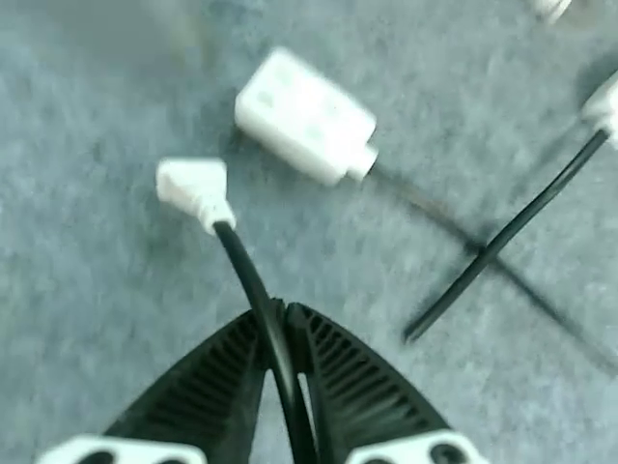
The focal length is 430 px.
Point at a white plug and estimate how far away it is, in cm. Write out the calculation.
Pixel: (291, 108)
Opposite edges: (250, 80), (371, 165)
Apparent size = √((371 − 250)² + (165 − 80)²) = 148 px
Physical size ≈ 5.6 cm
Distance from the camera = focal length × physical size ÷ apparent size = 430 × 5.6 ÷ 148 = 16.3 cm
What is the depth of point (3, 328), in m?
0.151
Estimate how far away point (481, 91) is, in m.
0.196
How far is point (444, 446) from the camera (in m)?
0.075
